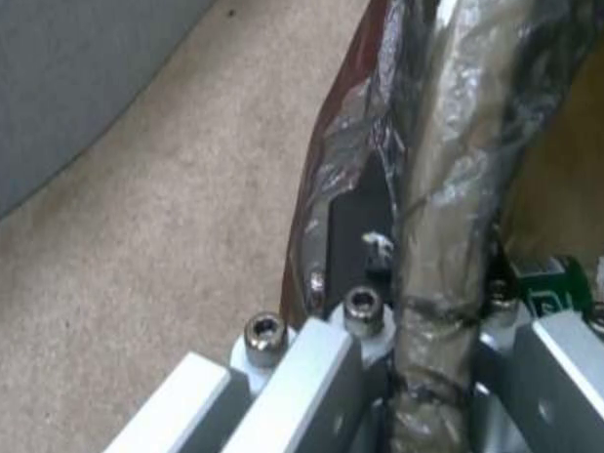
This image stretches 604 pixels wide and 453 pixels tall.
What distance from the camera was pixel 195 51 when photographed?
631 millimetres

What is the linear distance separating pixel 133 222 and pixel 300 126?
0.202m

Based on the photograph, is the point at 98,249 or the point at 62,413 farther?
the point at 98,249

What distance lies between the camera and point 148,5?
553 mm

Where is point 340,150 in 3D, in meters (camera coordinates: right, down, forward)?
(0.013, -0.019, 0.155)

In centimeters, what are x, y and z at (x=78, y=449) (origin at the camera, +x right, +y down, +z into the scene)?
(-17.6, 13.2, 39.2)

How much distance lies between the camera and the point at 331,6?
68.7 centimetres

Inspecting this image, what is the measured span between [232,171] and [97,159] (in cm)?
15.2

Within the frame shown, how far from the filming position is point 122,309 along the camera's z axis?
0.448 m

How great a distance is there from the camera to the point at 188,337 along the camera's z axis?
1.429 ft

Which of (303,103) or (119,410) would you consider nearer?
(119,410)

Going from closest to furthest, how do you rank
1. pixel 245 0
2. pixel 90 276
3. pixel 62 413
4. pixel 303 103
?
pixel 62 413
pixel 90 276
pixel 303 103
pixel 245 0

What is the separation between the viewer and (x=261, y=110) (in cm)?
57.5

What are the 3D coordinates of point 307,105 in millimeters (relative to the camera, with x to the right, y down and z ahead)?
(8, -112, 580)

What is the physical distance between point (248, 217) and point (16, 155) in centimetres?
22.9

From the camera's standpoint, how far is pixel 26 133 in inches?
18.70

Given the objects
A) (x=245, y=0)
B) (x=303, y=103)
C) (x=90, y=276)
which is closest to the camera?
(x=90, y=276)

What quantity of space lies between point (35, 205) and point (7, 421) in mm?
174

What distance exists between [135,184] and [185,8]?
207mm

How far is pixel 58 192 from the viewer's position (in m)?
0.515

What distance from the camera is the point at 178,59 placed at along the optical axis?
62.1 cm

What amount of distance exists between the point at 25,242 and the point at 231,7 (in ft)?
1.182

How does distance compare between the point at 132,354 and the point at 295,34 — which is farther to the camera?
the point at 295,34
